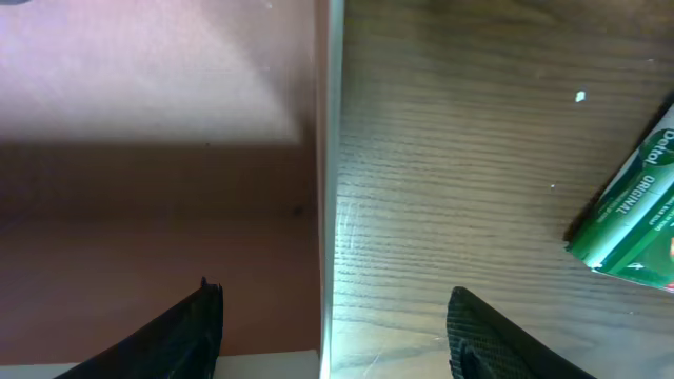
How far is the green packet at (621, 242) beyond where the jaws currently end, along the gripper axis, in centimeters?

6 cm

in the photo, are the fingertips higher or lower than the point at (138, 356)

higher

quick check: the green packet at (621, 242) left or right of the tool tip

right

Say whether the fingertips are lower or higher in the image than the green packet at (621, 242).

lower

